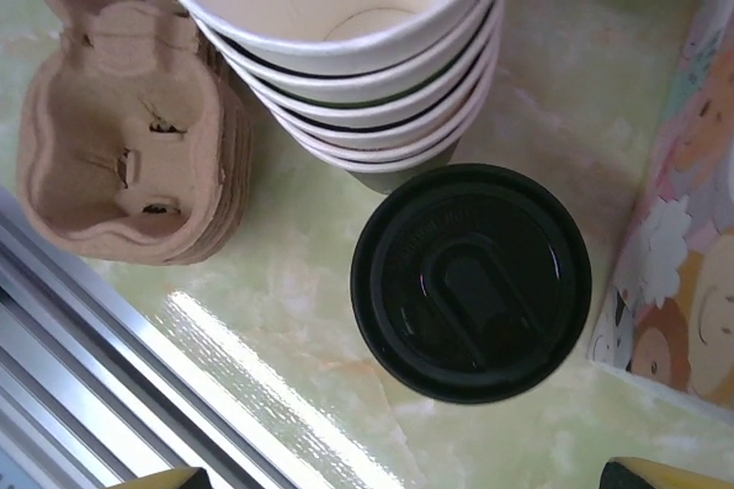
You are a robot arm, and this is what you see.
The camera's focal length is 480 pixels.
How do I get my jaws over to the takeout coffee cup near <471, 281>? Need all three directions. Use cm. right 2.3cm, up 0.8cm, forward 8.3cm
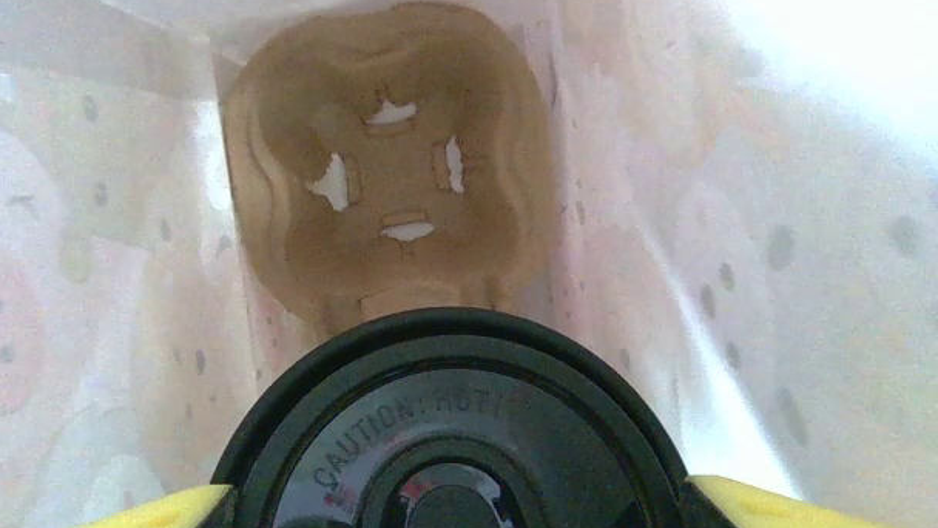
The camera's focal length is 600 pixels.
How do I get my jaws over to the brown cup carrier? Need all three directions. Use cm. left 2.5cm, up 1.2cm, forward 17.5cm
